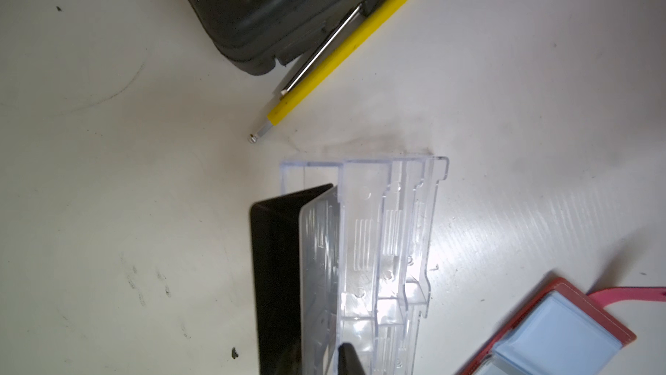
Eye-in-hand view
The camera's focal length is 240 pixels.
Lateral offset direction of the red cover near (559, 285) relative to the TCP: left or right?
right
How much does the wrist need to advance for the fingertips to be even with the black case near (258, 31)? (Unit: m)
0.074
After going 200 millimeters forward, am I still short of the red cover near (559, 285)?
No
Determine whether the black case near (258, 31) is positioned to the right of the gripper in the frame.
No
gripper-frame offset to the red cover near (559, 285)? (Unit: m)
right: 0.202, down: 0.053, forward: 0.098
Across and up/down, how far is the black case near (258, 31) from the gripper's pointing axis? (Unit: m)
left: 0.029, up: 0.109
